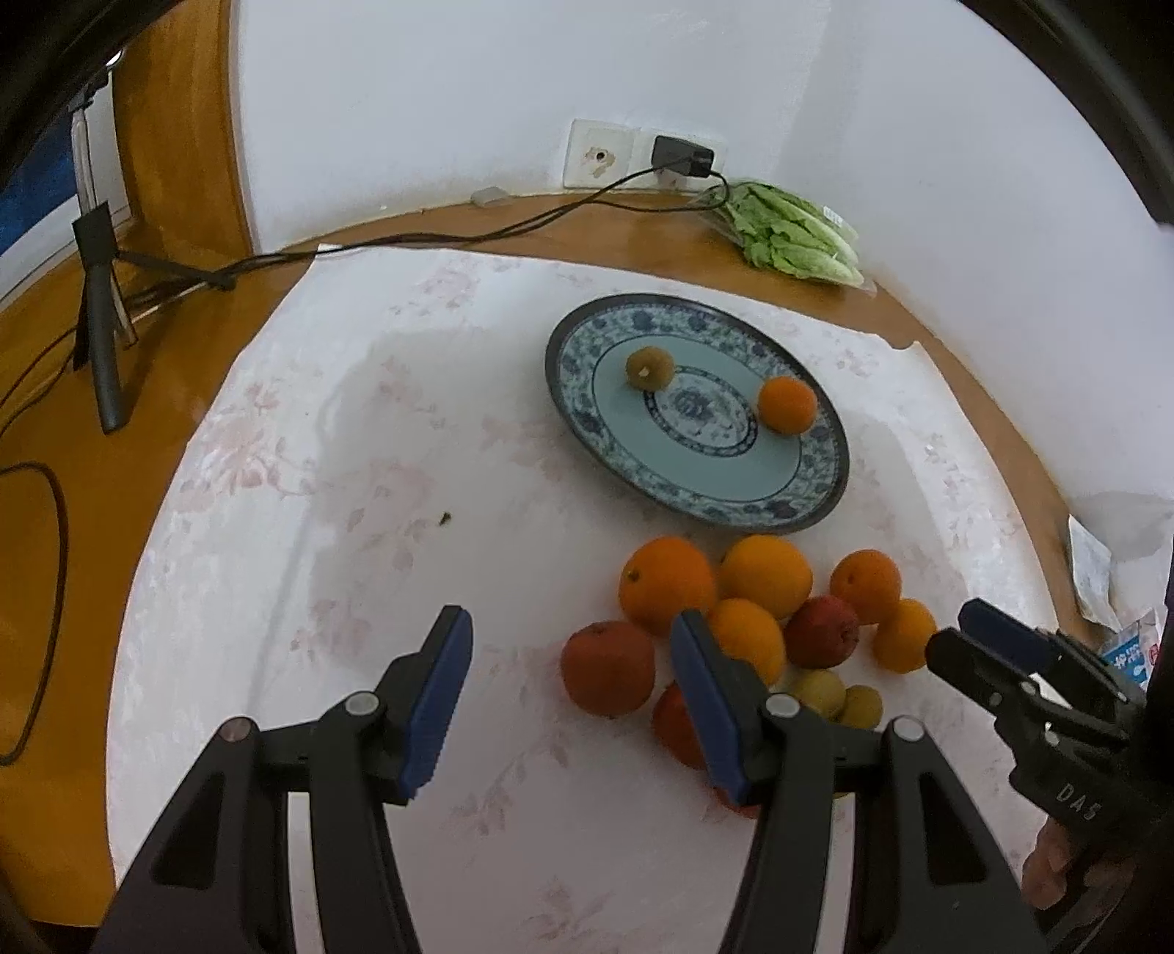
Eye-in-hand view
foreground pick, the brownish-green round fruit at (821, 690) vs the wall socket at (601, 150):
brownish-green round fruit
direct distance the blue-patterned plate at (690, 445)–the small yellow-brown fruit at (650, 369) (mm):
44
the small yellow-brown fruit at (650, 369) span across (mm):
26
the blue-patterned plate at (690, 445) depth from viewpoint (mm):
217
